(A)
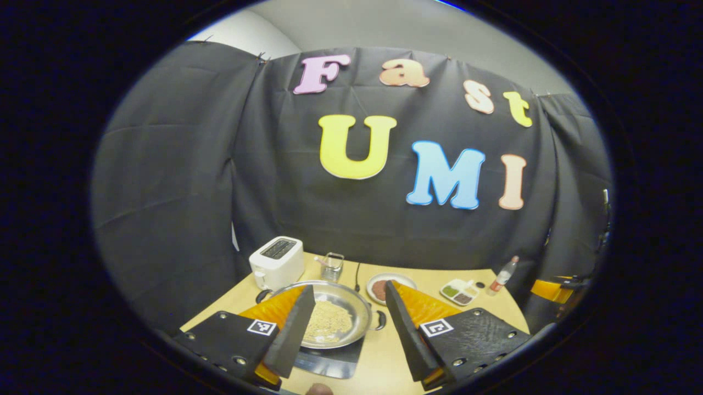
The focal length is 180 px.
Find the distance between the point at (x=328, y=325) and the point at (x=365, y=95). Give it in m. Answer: 1.040
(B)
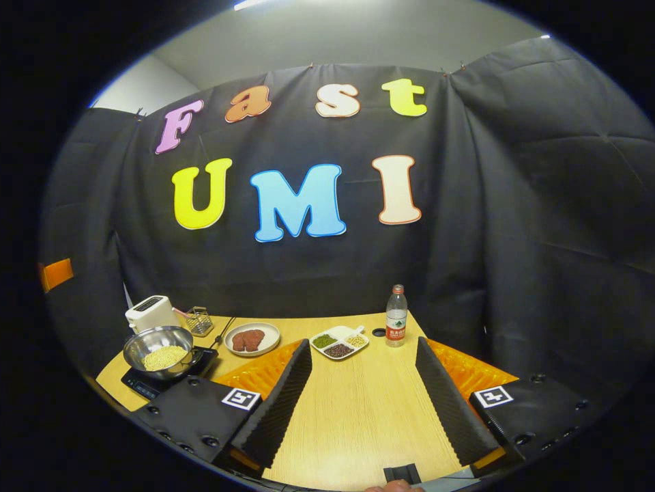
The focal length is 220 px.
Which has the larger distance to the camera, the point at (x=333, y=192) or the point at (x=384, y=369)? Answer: point at (x=333, y=192)
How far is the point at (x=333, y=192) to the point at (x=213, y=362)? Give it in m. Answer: 0.783
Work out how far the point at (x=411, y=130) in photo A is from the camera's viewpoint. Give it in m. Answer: 0.692
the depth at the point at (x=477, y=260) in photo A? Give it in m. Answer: 0.767
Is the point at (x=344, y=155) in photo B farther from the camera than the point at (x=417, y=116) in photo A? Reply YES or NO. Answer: YES
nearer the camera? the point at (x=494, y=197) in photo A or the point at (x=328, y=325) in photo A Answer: point at (x=328, y=325) in photo A
